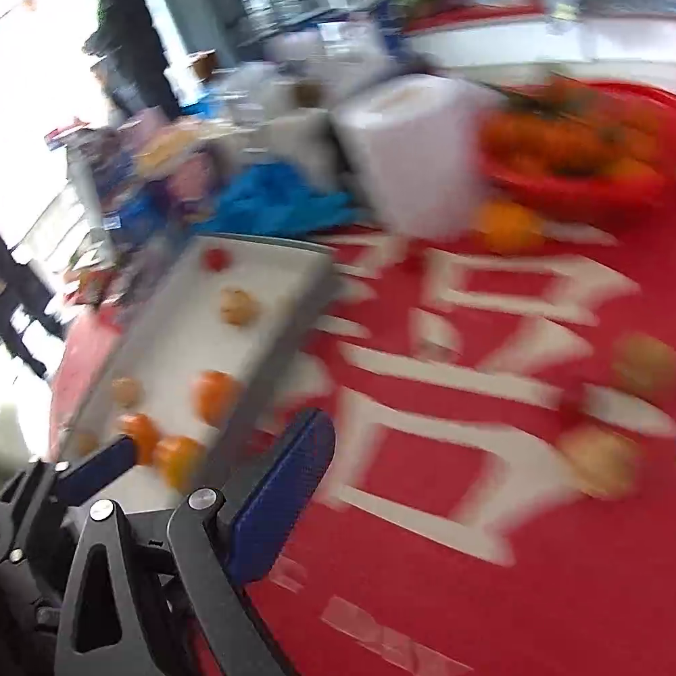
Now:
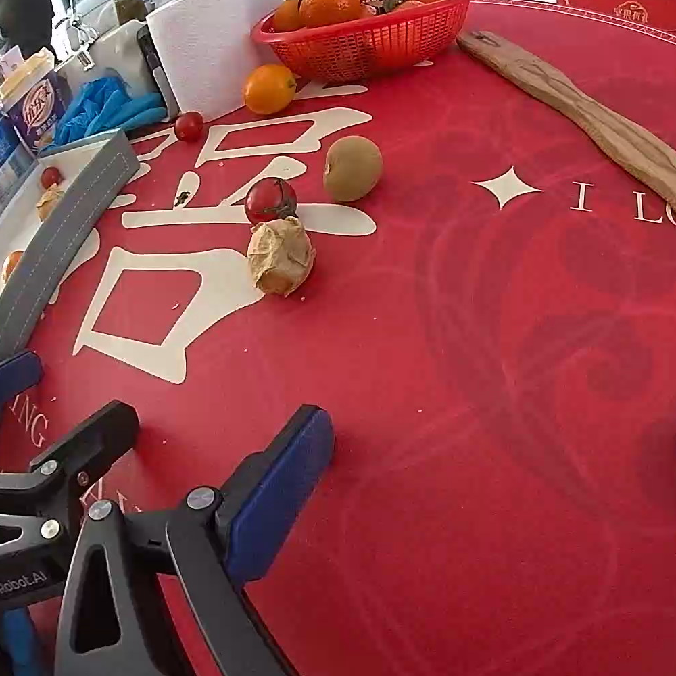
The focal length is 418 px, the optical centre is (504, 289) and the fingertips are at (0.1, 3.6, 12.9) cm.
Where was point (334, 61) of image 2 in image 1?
[579, 210]
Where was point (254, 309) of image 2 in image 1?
[575, 503]
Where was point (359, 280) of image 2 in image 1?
out of view
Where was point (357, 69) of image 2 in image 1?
[599, 216]
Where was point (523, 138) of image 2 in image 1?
out of view
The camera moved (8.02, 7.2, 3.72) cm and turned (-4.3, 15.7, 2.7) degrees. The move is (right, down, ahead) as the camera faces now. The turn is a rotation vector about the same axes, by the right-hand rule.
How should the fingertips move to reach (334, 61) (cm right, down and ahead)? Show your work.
Match in image 1: (579, 210)
Lens distortion: too large to triangulate
Depth: about 21.7 cm
Right of the camera: about -10.7 cm
Down from the camera: about -14.2 cm
Offset = (right, down, depth) - fingertips = (-10.7, -14.2, 21.7) - (0.1, 3.6, 12.9) = (-10.8, -17.8, 8.8) cm
Would closing now pinch that exact spot? no
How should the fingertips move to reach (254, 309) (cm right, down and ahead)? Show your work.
Match in image 1: (575, 503)
Lens distortion: too large to triangulate
Depth: about 13.7 cm
Right of the camera: about -9.4 cm
Down from the camera: about 0.8 cm
Offset = (right, down, depth) - fingertips = (-9.4, 0.8, 13.7) - (0.1, 3.6, 12.9) = (-9.5, -2.8, 0.8) cm
Would closing now pinch that exact spot? no
